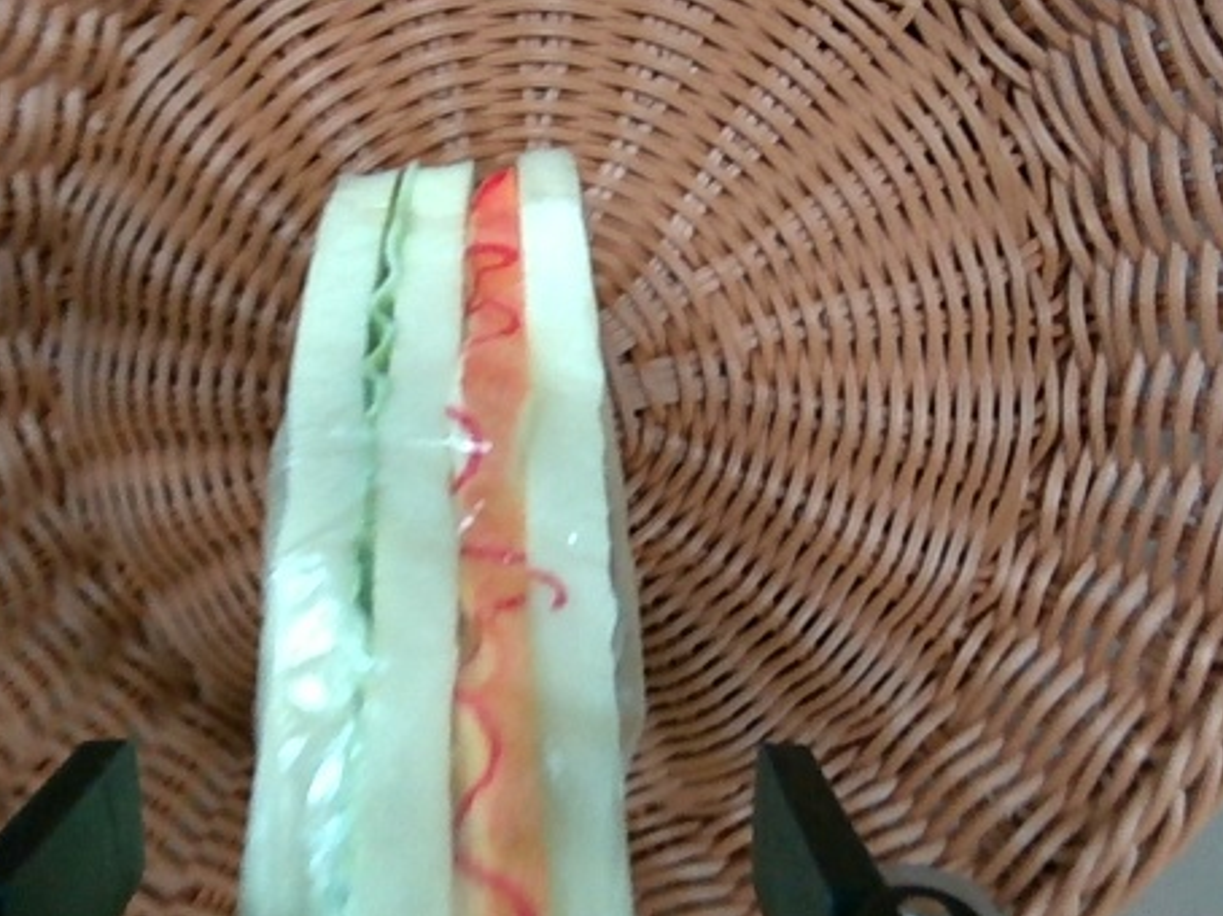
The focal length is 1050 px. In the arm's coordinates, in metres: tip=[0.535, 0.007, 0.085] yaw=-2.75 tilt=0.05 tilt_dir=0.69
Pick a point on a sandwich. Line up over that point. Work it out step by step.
Sandwich: at (445, 736)
Where the gripper would land: (454, 761)
Error right in the image ≈ 0.001 m
Error up in the image ≈ 0.017 m
Image right, in the arm's axes = (cos(yaw), sin(yaw)) = (cos(-2.75), sin(-2.75)) = (-0.924, -0.382)
Image up, in the arm's axes = (-sin(yaw), cos(yaw)) = (0.382, -0.924)
Move = error right × image right + error up × image up = 0.001 × (-0.924, -0.382) + 0.017 × (0.382, -0.924) = (0.006, -0.016) m
New position = tip + move = (0.535, 0.007) + (0.006, -0.016) = (0.541, -0.009) m
Length of the move = √(0.006² + (-0.016)²) = 0.017 m
Lined up before the move (within 0.02 m)? 0.017 < 0.02, so yes
